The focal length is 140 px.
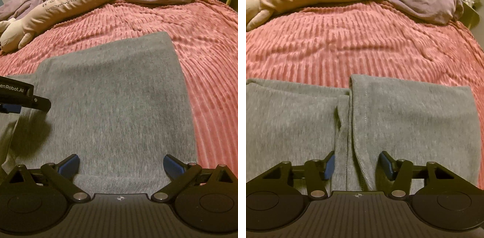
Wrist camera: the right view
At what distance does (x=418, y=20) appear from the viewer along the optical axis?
0.39m

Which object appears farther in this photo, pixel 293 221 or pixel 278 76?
pixel 278 76

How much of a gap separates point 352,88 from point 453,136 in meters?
0.17

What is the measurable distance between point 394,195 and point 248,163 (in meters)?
0.17

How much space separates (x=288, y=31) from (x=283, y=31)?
0.01 meters

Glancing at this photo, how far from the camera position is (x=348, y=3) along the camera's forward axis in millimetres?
335

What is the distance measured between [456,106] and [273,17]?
1.739 feet

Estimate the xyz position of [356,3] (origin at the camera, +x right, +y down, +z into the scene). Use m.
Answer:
(-0.022, -0.389, 0.341)

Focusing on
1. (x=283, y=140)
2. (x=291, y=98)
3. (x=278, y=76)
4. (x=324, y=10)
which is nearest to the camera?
(x=283, y=140)

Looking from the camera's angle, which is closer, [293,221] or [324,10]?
[293,221]

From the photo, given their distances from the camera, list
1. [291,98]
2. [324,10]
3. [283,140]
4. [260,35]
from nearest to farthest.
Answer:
[283,140] → [291,98] → [260,35] → [324,10]

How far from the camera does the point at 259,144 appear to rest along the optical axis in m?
0.12

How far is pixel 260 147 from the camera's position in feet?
0.41

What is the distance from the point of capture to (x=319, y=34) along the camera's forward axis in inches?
9.60

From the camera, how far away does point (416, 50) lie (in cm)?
28.8

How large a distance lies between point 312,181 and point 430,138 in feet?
0.50

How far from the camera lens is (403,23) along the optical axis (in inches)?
13.20

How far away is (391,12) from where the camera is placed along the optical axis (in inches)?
14.09

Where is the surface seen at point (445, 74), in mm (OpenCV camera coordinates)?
(199, -109, 284)

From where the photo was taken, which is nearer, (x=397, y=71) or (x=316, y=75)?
(x=316, y=75)

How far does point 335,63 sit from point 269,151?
17.8 centimetres

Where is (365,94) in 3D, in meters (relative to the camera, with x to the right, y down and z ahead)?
(0.000, -0.029, 0.163)

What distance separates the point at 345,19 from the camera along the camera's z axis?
28.9 centimetres
